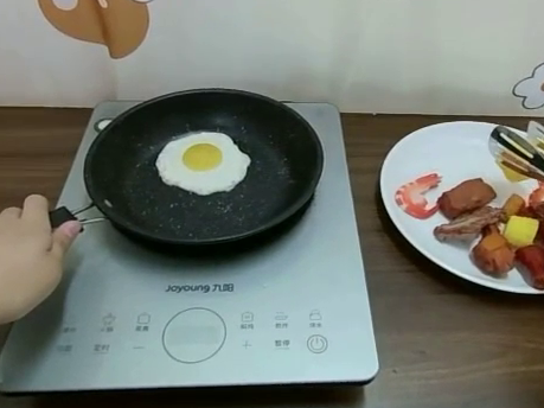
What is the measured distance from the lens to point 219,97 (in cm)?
58.4

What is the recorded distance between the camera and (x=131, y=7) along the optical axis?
548 millimetres

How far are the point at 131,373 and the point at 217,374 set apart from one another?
0.062 meters

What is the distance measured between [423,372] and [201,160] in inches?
11.58

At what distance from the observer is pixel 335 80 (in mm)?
650

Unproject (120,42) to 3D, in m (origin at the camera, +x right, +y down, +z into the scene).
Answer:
(-0.165, -0.195, 0.590)

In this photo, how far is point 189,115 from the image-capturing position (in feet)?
1.902

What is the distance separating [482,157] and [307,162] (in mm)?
233

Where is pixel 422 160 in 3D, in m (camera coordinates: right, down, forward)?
(0.170, -0.054, 0.608)

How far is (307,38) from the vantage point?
1.941 ft

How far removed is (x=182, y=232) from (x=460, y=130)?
0.344 m

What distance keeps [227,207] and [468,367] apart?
0.260 m

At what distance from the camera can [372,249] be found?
1.884 feet

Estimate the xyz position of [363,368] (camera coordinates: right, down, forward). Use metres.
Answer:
(0.069, 0.134, 0.431)

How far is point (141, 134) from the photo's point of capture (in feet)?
1.849

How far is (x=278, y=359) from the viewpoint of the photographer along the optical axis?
0.436 metres

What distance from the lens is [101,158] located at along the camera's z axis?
1.693 ft
